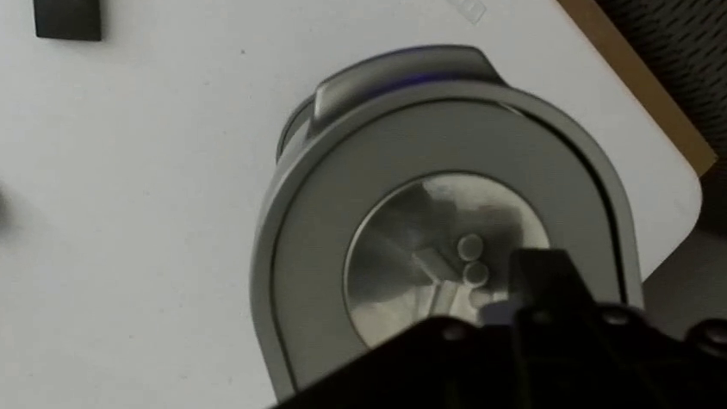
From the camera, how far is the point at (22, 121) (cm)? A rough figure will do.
46 centimetres
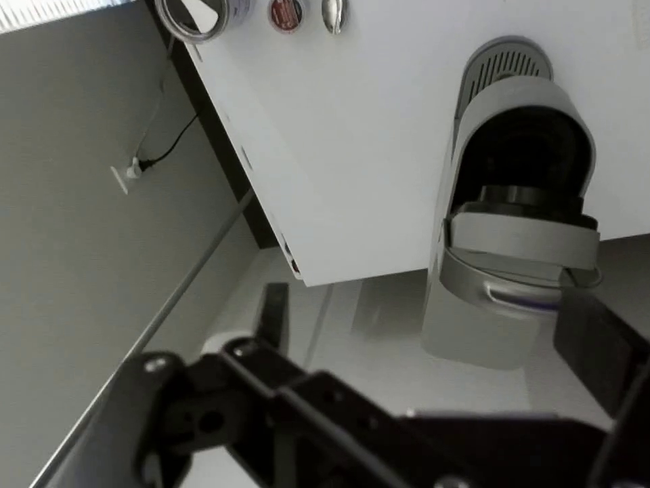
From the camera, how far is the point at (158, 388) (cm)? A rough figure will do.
10 centimetres
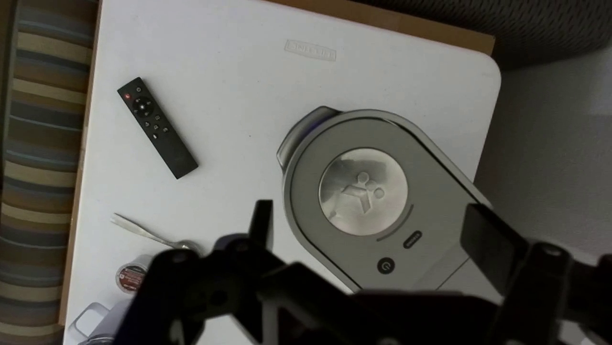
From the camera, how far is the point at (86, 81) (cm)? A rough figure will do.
56 centimetres
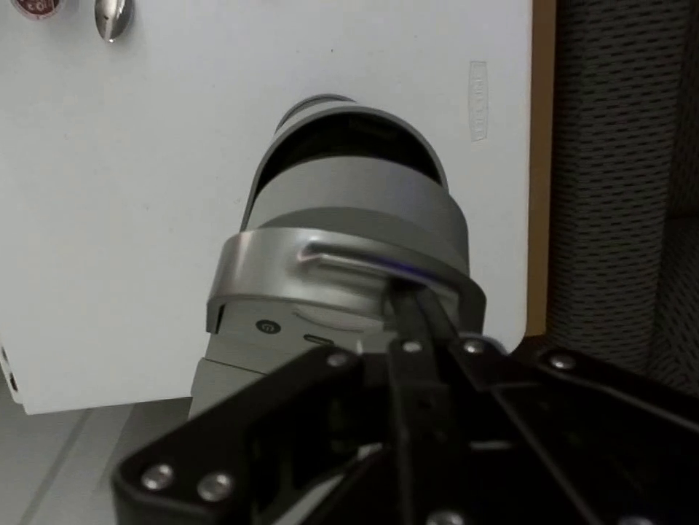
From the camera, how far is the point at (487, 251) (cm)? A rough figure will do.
61 centimetres
